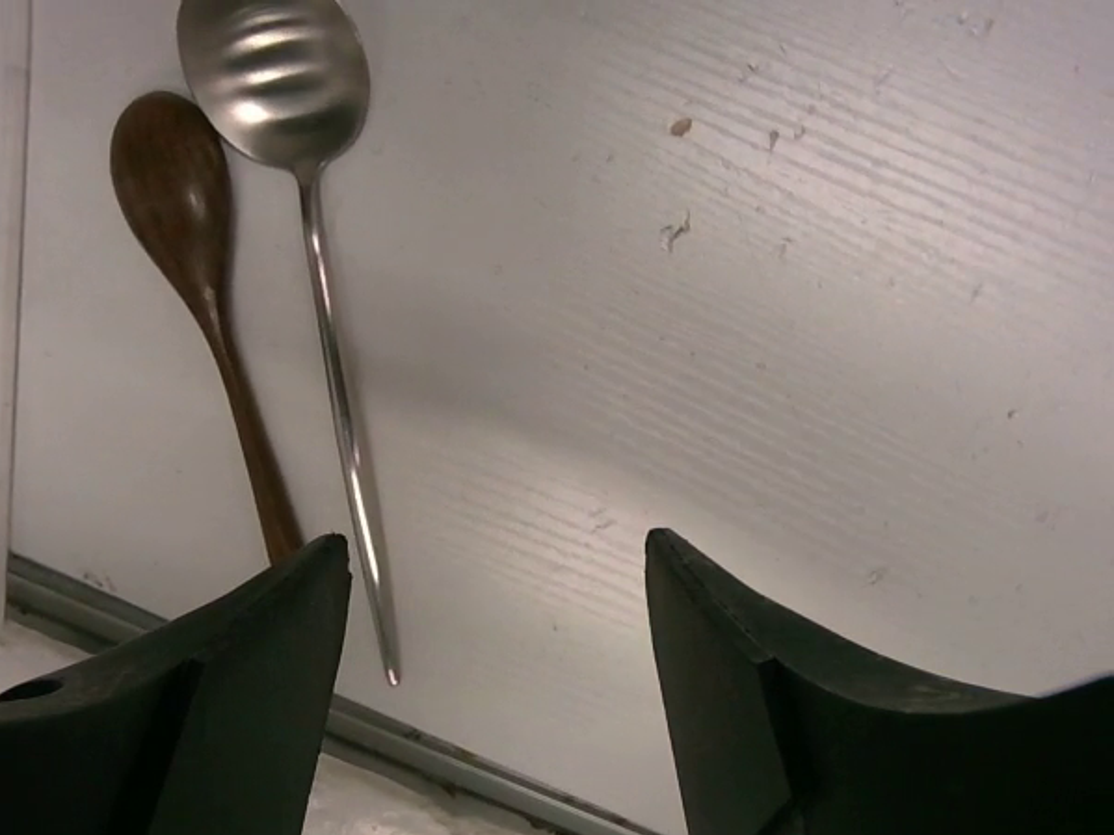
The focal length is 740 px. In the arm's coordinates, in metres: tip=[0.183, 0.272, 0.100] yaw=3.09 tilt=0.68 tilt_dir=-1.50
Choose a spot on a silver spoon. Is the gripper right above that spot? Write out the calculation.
Silver spoon: pixel (278, 73)
Spot straight below the gripper: (529, 464)
Gap right in the image ≈ -0.061 m
Gap up in the image ≈ 0.106 m
Image right, in the arm's axes = (cos(yaw), sin(yaw)) = (cos(3.09), sin(3.09)) = (-0.999, 0.052)
Image up, in the arm's axes = (-sin(yaw), cos(yaw)) = (-0.052, -0.999)
Move = gap right · image right + gap up · image up = -0.061 · (-0.999, 0.052) + 0.106 · (-0.052, -0.999) = (0.055, -0.109) m
Goal = tip + move = (0.183, 0.272) + (0.055, -0.109) = (0.238, 0.163) m
Distance to move = √(0.055² + (-0.109)²) = 0.122 m
Lined up (within 0.02 m)? 0.122 ≥ 0.02, so no
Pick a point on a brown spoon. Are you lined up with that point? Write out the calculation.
Brown spoon: pixel (170, 172)
Spot straight below the gripper: (529, 464)
Gap right in the image ≈ -0.097 m
Gap up in the image ≈ 0.085 m
Image right, in the arm's axes = (cos(yaw), sin(yaw)) = (cos(3.09), sin(3.09)) = (-0.999, 0.052)
Image up, in the arm's axes = (-sin(yaw), cos(yaw)) = (-0.052, -0.999)
Move = gap right · image right + gap up · image up = -0.097 · (-0.999, 0.052) + 0.085 · (-0.052, -0.999) = (0.092, -0.090) m
Goal = tip + move = (0.183, 0.272) + (0.092, -0.090) = (0.275, 0.182) m
Distance to move = √(0.092² + (-0.090)²) = 0.129 m
Lined up (within 0.02 m)? 0.129 ≥ 0.02, so no
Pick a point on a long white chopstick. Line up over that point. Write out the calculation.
Long white chopstick: pixel (8, 205)
Spot straight below the gripper: (529, 464)
Gap right in the image ≈ -0.154 m
Gap up in the image ≈ 0.079 m
Image right, in the arm's axes = (cos(yaw), sin(yaw)) = (cos(3.09), sin(3.09)) = (-0.999, 0.052)
Image up, in the arm's axes = (-sin(yaw), cos(yaw)) = (-0.052, -0.999)
Move = gap right · image right + gap up · image up = -0.154 · (-0.999, 0.052) + 0.079 · (-0.052, -0.999) = (0.150, -0.087) m
Goal = tip + move = (0.183, 0.272) + (0.150, -0.087) = (0.333, 0.185) m
Distance to move = √(0.150² + (-0.087)²) = 0.173 m
Already lined up (within 0.02 m)? 0.173 ≥ 0.02, so no
